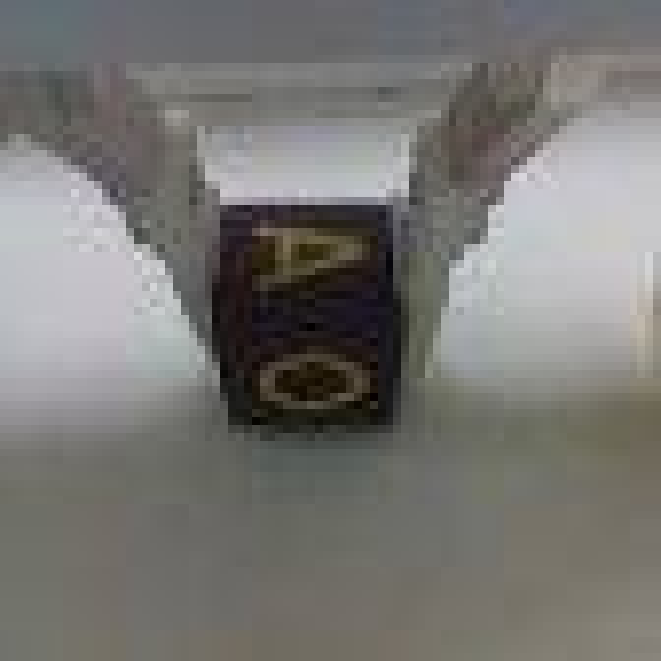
Estimate the distance that separates the purple block at pixel <318, 334> and the point at <586, 350>. Report lengths in cm. Number only. Answer: 6.6
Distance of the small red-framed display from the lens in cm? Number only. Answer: not in view
